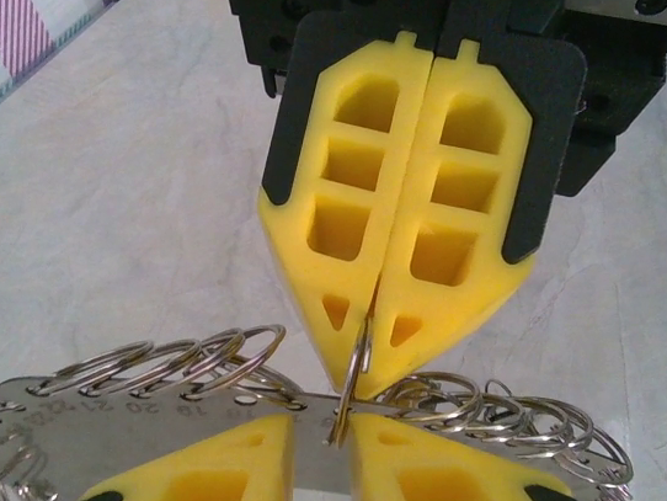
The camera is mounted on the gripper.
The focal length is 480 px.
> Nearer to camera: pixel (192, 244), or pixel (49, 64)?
pixel (192, 244)
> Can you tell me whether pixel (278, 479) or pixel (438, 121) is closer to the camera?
pixel (278, 479)
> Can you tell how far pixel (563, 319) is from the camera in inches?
12.6
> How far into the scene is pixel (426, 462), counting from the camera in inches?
2.8
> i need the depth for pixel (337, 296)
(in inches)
3.4
